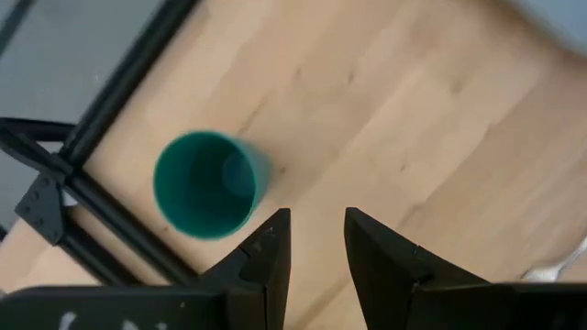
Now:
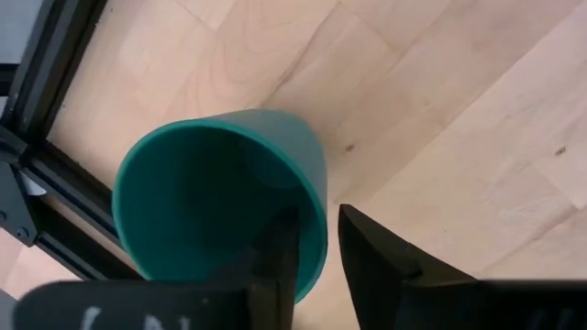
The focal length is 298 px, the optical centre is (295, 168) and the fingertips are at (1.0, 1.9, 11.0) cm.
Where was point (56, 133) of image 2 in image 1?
[90, 164]
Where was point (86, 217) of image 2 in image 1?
[105, 222]
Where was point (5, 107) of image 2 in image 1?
[63, 145]
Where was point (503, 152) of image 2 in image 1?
[372, 170]
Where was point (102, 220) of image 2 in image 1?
[117, 224]
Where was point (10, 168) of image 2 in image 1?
[56, 185]
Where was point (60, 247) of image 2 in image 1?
[78, 247]
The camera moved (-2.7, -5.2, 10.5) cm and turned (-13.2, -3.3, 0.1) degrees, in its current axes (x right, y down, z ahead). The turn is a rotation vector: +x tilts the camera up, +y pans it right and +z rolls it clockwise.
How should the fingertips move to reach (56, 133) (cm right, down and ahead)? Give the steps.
Same point in image 1: (90, 164)
Lens distortion: small
Without the rotation = (90, 164) rotated by (13.2, 3.3, -0.1) degrees = (109, 96)
Parallax in x = 109 - 56 = 53 px
Pixels from centre = 109 - 295 = -186 px
Depth = (focal length * move right - pixels from centre * move ahead) / parallax = (298 * (-2.7) - (-186) * 10.5) / 53 = (-804.6 - (-1953)) / 53 = 1148.4 / 53 = 21.7 cm
Right of the camera ~ -17.8 cm
Down from the camera ~ -2.5 cm
From the fingertips = (right, down, depth) - fingertips = (-17.8, -2.5, 21.7) - (1.0, 1.9, 11.0) = (-18.8, -4.4, 10.7) cm
If I closed now, would that point be between the fingertips? no
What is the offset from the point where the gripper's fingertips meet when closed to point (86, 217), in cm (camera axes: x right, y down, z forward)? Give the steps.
Same point in image 1: (105, 222)
Lens distortion: small
Without the rotation = (105, 222) rotated by (13.2, 3.3, -0.1) degrees = (131, 152)
Parallax in y = 152 - 217 = -65 px
Pixels from centre = 152 - 168 = -16 px
Depth = (focal length * move down - pixels from centre * move ahead) / parallax = (298 * (-5.2) - (-16) * 10.5) / (-65) = (-1549.6 - (-168)) / (-65) = -1381.6 / (-65) = 21.3 cm
Right of the camera ~ -15.2 cm
Down from the camera ~ 3.6 cm
From the fingertips = (right, down, depth) - fingertips = (-15.2, 3.6, 21.3) - (1.0, 1.9, 11.0) = (-16.2, 1.7, 10.3) cm
If I closed now, would that point be between the fingertips? no
